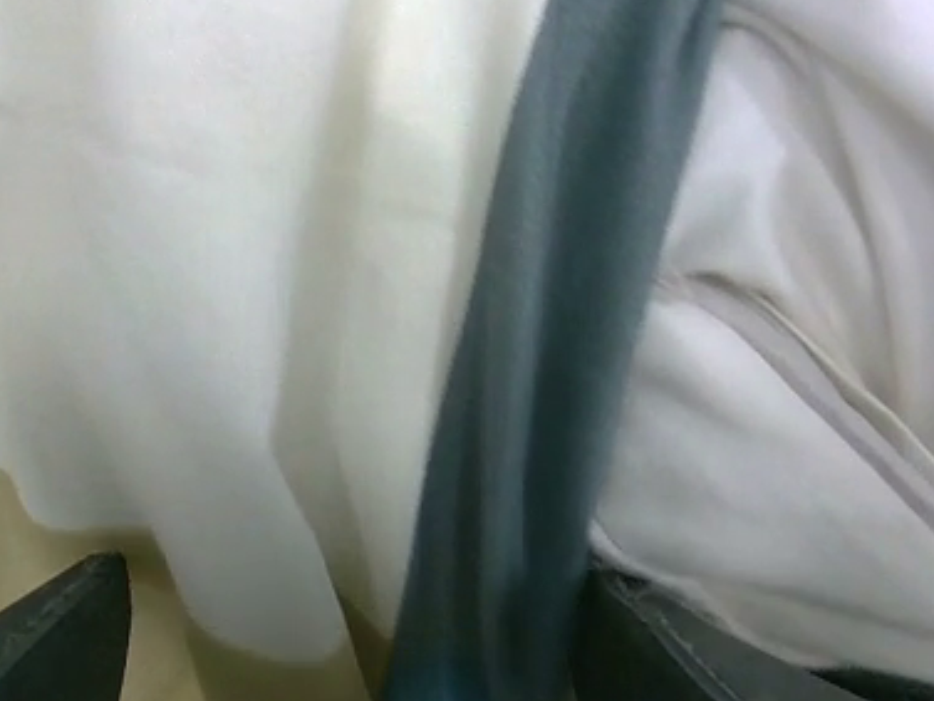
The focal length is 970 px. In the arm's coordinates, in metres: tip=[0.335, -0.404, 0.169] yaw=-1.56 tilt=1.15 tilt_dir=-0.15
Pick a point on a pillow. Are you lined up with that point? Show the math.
Pillow: at (920, 182)
Going straight down, the gripper lands at: (343, 576)
Offset right in the image: about 0.043 m
Offset up in the image: about 0.038 m
Image right, in the arm's axes = (cos(yaw), sin(yaw)) = (cos(-1.56), sin(-1.56)) = (0.011, -1.000)
Image up, in the arm's axes = (-sin(yaw), cos(yaw)) = (1.000, 0.011)
Move = offset right * image right + offset up * image up = 0.043 * (0.011, -1.000) + 0.038 * (1.000, 0.011) = (0.038, -0.043) m
Goal = tip + move = (0.335, -0.404) + (0.038, -0.043) = (0.373, -0.447) m
Distance to move = sqrt(0.038^2 + (-0.043)^2) = 0.057 m
Lined up (within 0.02 m)? 0.057 >= 0.02, so no
